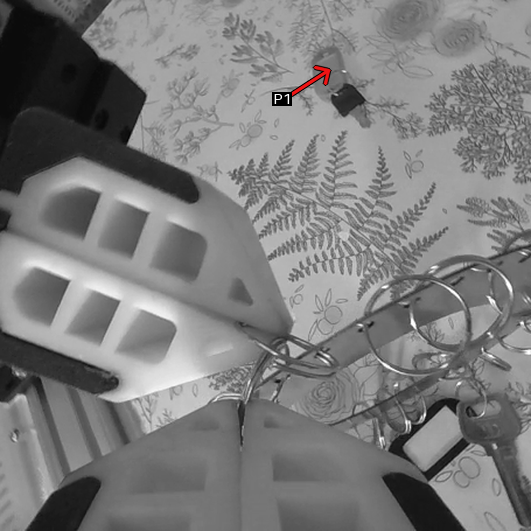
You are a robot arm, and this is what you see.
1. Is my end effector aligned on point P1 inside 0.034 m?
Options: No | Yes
No
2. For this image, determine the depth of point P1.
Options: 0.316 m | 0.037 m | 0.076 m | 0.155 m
0.316 m
